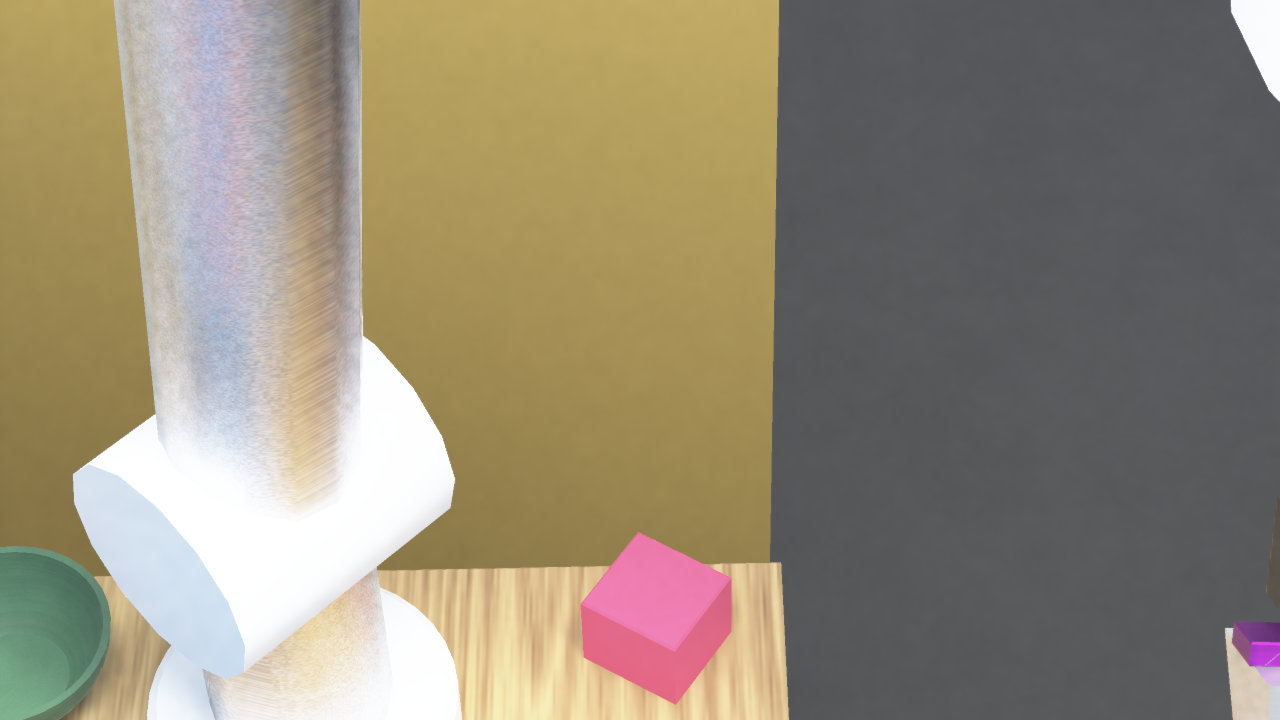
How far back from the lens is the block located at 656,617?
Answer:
1.2 metres.
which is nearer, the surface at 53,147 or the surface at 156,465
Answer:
The surface at 156,465.
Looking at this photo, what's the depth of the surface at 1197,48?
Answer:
2.7 metres.
